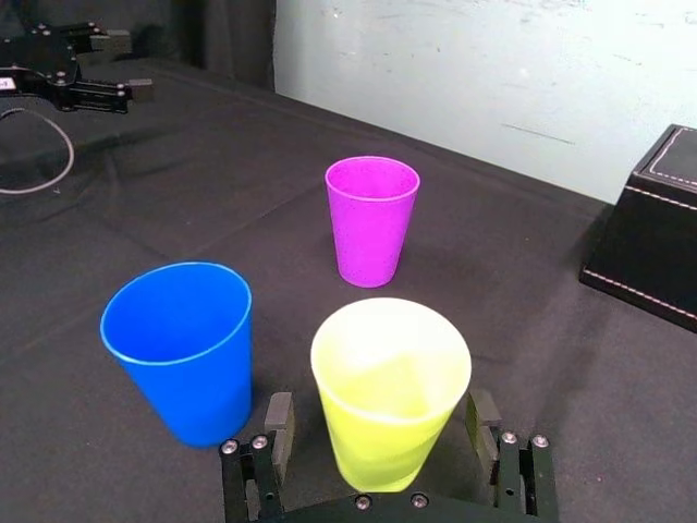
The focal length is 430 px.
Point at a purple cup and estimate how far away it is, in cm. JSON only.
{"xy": [373, 217], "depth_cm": 27.4}
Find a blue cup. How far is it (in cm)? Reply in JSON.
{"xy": [180, 349], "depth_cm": 23.7}
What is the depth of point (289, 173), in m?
0.465
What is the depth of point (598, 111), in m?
0.621
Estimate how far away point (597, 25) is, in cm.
57.6
